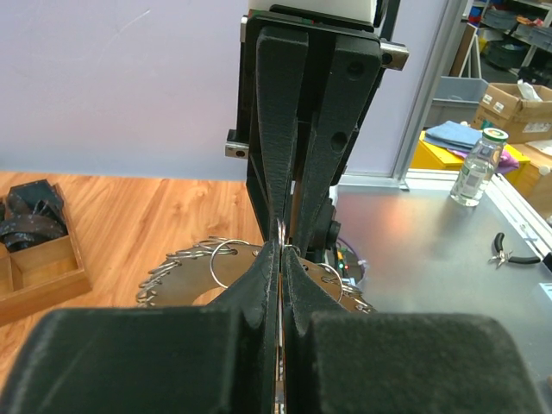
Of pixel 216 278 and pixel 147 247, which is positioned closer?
pixel 216 278

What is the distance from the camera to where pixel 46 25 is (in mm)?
619

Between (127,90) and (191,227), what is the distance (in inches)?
12.68

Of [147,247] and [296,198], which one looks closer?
[296,198]

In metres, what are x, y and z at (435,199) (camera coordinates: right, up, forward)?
(0.357, 0.024, 0.775)

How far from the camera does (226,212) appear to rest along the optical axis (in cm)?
69.0

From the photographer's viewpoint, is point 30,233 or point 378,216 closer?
point 30,233

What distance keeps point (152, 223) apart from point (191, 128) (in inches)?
9.34

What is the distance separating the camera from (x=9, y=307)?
0.456 metres

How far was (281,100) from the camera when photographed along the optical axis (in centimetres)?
15.0

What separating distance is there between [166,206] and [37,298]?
0.279m

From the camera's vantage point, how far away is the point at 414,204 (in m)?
0.755

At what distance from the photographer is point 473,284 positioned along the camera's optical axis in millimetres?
585

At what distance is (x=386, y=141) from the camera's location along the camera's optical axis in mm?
776

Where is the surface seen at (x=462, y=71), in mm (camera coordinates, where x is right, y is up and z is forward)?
(1899, 1455, 3490)

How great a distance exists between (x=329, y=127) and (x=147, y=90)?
0.654 meters

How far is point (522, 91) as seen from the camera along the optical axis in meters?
1.365
